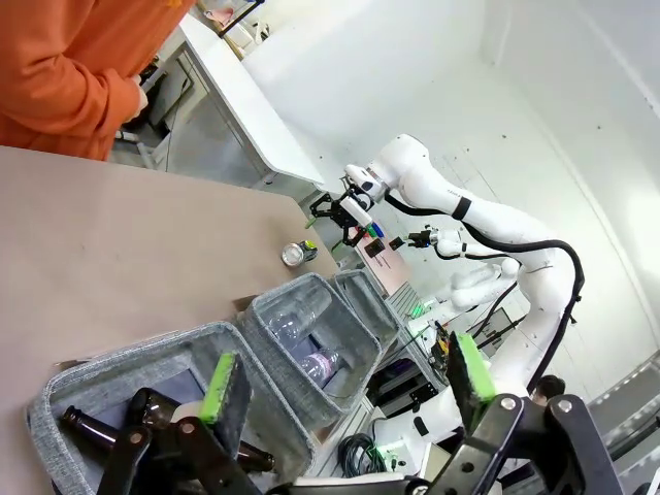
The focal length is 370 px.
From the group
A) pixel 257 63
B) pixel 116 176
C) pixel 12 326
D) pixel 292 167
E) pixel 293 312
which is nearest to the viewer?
pixel 12 326

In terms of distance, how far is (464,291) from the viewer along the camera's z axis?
200.4 centimetres

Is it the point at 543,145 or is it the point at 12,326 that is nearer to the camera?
the point at 12,326

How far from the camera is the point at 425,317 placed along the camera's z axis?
2114 mm

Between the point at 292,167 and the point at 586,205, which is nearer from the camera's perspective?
the point at 292,167

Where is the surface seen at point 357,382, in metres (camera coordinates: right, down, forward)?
(0.050, 0.234, 0.650)

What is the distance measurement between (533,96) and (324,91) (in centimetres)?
204.3

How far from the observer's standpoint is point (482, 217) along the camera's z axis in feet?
2.562

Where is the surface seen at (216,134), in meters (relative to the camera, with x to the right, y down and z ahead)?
(-0.704, -0.734, 2.164)

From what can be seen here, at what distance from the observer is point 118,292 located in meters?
0.430

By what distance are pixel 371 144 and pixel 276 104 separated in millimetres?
1689

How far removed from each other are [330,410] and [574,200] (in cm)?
350.2

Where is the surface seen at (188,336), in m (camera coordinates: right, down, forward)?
(-0.165, 0.097, 0.407)

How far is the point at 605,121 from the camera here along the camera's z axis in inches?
89.24

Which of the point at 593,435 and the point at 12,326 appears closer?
the point at 593,435

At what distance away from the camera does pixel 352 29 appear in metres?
1.925

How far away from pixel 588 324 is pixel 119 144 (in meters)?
4.248

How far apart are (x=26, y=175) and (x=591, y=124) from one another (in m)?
3.473

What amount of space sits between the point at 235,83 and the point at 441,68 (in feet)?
7.671

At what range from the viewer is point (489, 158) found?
3315 millimetres

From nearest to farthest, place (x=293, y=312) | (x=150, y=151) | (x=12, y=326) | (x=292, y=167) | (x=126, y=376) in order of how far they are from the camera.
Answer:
(x=12, y=326)
(x=126, y=376)
(x=293, y=312)
(x=292, y=167)
(x=150, y=151)

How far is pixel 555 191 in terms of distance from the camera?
3.085 metres

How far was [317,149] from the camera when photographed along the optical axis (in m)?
2.632
